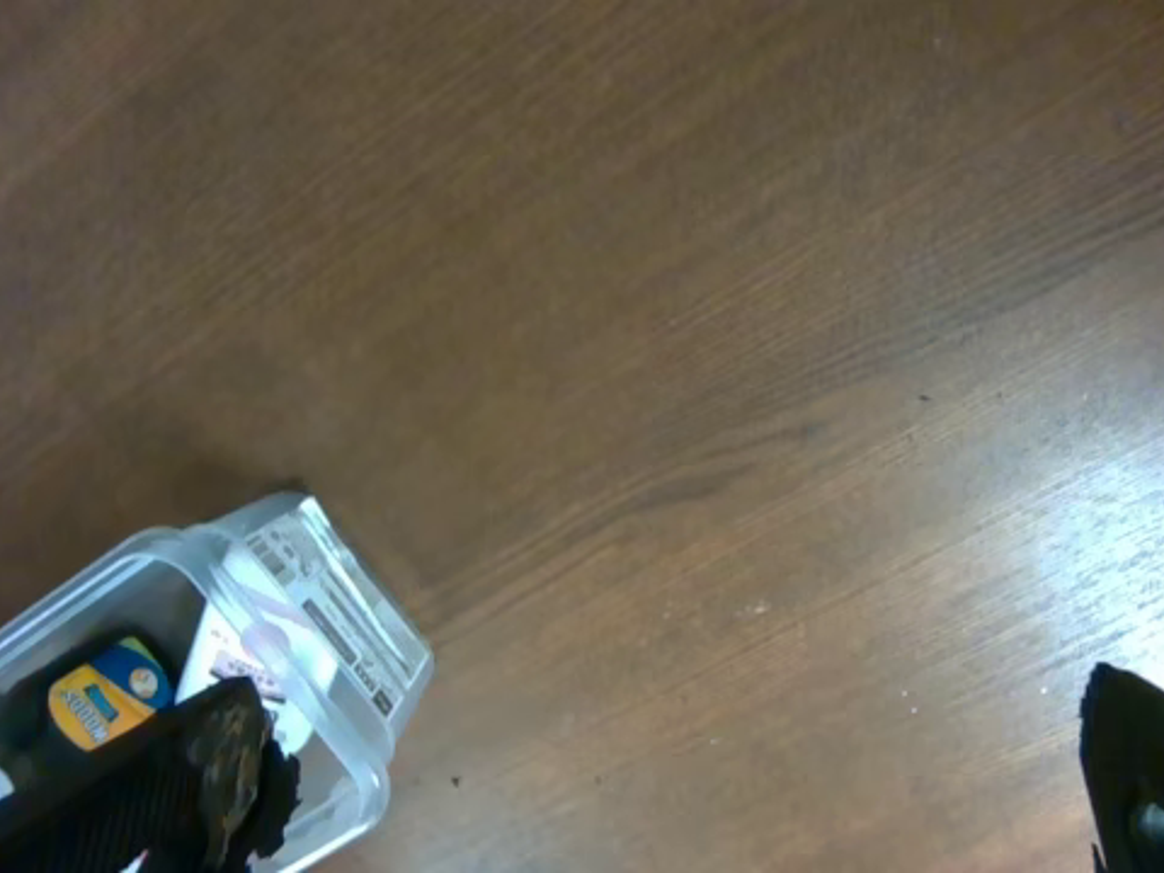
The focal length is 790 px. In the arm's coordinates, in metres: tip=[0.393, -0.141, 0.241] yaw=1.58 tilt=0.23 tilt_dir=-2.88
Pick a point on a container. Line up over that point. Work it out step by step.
Container: at (267, 566)
Spot straight below the gripper: (683, 398)
Gap right in the picture: about -0.157 m
Gap up in the picture: about -0.059 m
Picture right, in the arm's axes = (cos(yaw), sin(yaw)) = (cos(1.58), sin(1.58)) = (-0.009, 1.000)
Picture up, in the arm's axes = (-sin(yaw), cos(yaw)) = (-1.000, -0.009)
Move = gap right * picture right + gap up * picture up = -0.157 * (-0.009, 1.000) + (-0.059) * (-1.000, -0.009) = (0.060, -0.156) m
Target = tip + move = (0.393, -0.141) + (0.060, -0.156) = (0.453, -0.297) m
Distance to move = sqrt(0.060^2 + (-0.156)^2) = 0.167 m
Lined up to begin with (within 0.02 m)? 0.167 >= 0.02, so no
